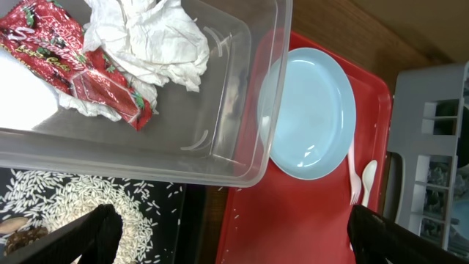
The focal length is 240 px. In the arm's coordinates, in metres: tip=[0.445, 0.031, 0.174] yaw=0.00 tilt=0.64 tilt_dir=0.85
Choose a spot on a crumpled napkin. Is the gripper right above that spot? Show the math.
Crumpled napkin: at (157, 37)
Spot straight below the gripper: (181, 180)
Gap right in the image ≈ -0.009 m
Gap up in the image ≈ 0.126 m
Image right, in the arm's axes = (cos(yaw), sin(yaw)) = (cos(0.00), sin(0.00)) = (1.000, 0.000)
Image up, in the arm's axes = (-sin(yaw), cos(yaw)) = (0.000, 1.000)
Move = gap right * image right + gap up * image up = -0.009 * (1.000, 0.000) + 0.126 * (0.000, 1.000) = (-0.009, 0.126) m
New position = tip + move = (0.445, 0.031) + (-0.009, 0.126) = (0.436, 0.157) m
Distance to move = sqrt((-0.009)^2 + 0.126^2) = 0.126 m
Lined up (within 0.02 m)? 0.126 >= 0.02, so no
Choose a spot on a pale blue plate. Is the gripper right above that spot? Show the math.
Pale blue plate: at (311, 109)
Spot straight below the gripper: (181, 180)
Gap right in the image ≈ 0.219 m
Gap up in the image ≈ 0.073 m
Image right, in the arm's axes = (cos(yaw), sin(yaw)) = (cos(0.00), sin(0.00)) = (1.000, 0.000)
Image up, in the arm's axes = (-sin(yaw), cos(yaw)) = (0.000, 1.000)
Move = gap right * image right + gap up * image up = 0.219 * (1.000, 0.000) + 0.073 * (0.000, 1.000) = (0.219, 0.073) m
New position = tip + move = (0.445, 0.031) + (0.219, 0.073) = (0.664, 0.104) m
Distance to move = sqrt(0.219^2 + 0.073^2) = 0.231 m
Lined up (within 0.02 m)? 0.231 >= 0.02, so no
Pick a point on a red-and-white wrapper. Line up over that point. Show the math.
Red-and-white wrapper: at (73, 66)
Spot straight below the gripper: (181, 180)
Gap right in the image ≈ -0.077 m
Gap up in the image ≈ 0.090 m
Image right, in the arm's axes = (cos(yaw), sin(yaw)) = (cos(0.00), sin(0.00)) = (1.000, 0.000)
Image up, in the arm's axes = (-sin(yaw), cos(yaw)) = (0.000, 1.000)
Move = gap right * image right + gap up * image up = -0.077 * (1.000, 0.000) + 0.090 * (0.000, 1.000) = (-0.077, 0.090) m
New position = tip + move = (0.445, 0.031) + (-0.077, 0.090) = (0.368, 0.121) m
Distance to move = sqrt((-0.077)^2 + 0.090^2) = 0.118 m
Already lined up (within 0.02 m)? 0.118 >= 0.02, so no
